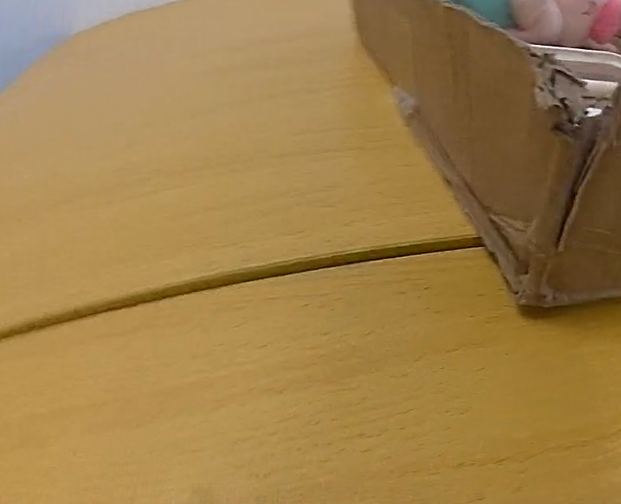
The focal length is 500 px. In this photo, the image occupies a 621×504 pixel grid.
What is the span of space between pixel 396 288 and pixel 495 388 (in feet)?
0.166

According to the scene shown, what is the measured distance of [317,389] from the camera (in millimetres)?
142

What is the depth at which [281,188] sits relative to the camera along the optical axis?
0.735 ft

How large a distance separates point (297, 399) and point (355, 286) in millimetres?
48

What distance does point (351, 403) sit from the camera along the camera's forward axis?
13.7cm

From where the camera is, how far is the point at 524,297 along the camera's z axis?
14.4 cm

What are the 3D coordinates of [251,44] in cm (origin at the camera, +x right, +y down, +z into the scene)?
(-5.9, -19.0, 42.1)

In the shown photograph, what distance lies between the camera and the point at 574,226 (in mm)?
118

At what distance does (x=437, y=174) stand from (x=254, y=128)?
111 mm

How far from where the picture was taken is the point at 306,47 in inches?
15.28

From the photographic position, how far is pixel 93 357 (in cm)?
16.6

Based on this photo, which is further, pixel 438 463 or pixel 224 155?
pixel 224 155

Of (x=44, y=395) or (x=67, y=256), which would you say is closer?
(x=44, y=395)

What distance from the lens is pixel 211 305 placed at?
175mm

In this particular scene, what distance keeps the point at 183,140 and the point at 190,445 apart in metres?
0.194

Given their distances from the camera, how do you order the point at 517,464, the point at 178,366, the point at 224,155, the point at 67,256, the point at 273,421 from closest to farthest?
the point at 517,464 → the point at 273,421 → the point at 178,366 → the point at 67,256 → the point at 224,155

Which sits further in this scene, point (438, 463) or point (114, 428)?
point (114, 428)

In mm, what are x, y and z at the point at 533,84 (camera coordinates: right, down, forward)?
(51, -43, 107)

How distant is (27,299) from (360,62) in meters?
0.267

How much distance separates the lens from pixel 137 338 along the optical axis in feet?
0.554

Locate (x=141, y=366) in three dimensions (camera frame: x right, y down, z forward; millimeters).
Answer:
(-58, 36, 159)

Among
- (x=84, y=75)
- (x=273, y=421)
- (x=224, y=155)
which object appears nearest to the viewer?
(x=273, y=421)

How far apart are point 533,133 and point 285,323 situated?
9.7 centimetres
